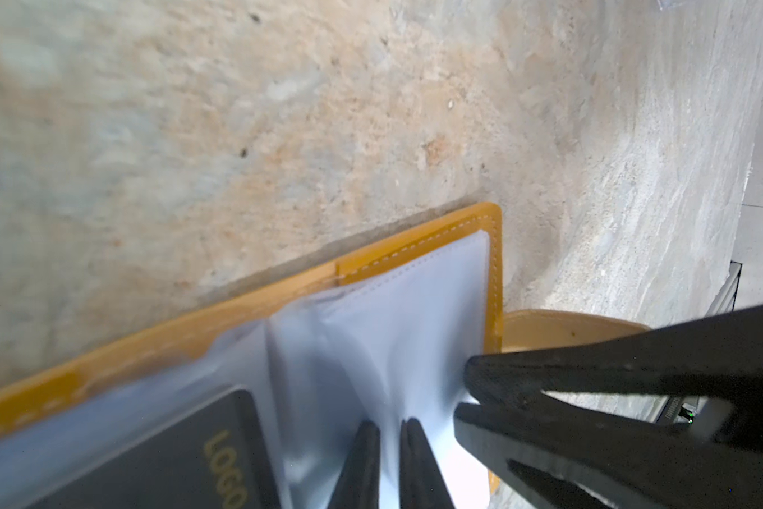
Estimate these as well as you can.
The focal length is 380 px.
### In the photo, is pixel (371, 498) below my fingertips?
yes

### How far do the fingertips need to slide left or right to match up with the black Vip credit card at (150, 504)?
left 1.6in

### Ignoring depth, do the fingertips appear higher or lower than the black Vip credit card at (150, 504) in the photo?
higher

